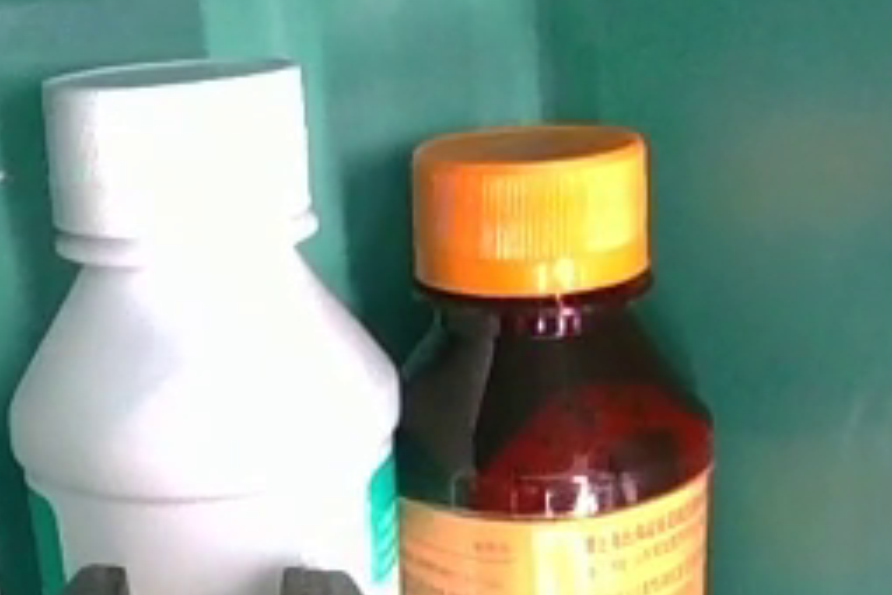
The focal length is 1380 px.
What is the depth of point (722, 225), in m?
0.160
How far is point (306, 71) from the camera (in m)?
0.177
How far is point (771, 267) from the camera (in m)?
0.155
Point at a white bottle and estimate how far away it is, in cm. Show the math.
Location: (208, 411)
Opposite edges: (33, 495), (393, 495)
Size in the image = 393 - 33 = 360 px
True size: about 4.0 cm
Depth = focal length * true size / size in the image = 1380 * 4.0 / 360 = 15.3 cm
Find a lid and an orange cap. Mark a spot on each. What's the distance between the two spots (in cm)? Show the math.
Lid: pixel (162, 148), depth: about 13.5 cm
Orange cap: pixel (526, 211), depth: about 15.3 cm
Gap across the image: about 3.9 cm
Depth gap = 15.3 - 13.5 = 1.8 cm
Distance = sqrt(gap across the image^2 + depth gap^2) = sqrt(3.9^2 + 1.8^2) = 4.3 cm
